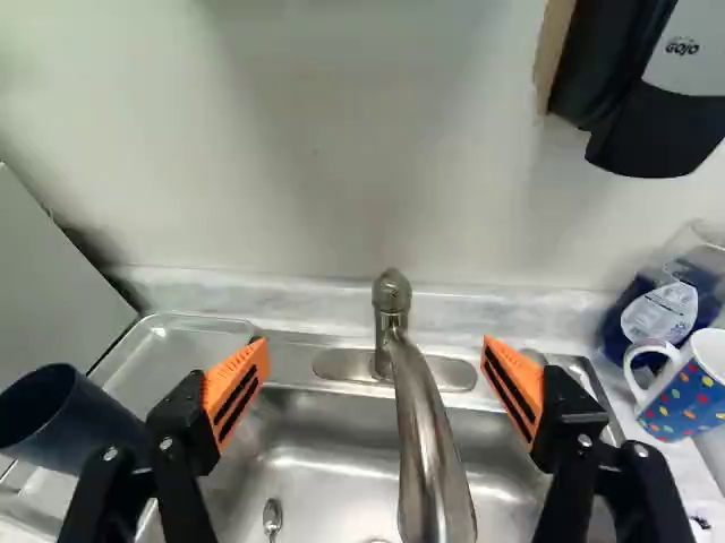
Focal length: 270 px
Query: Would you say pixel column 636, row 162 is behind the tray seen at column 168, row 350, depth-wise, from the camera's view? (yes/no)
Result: no
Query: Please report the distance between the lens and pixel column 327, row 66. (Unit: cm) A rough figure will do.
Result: Somewhere near 27 cm.
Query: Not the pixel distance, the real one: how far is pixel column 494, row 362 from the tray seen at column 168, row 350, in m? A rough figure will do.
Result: I'd say 0.56 m.
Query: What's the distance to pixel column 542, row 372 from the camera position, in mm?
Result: Its depth is about 133 mm.
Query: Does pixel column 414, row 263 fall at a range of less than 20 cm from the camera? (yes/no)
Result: no
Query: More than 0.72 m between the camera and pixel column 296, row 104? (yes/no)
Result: no
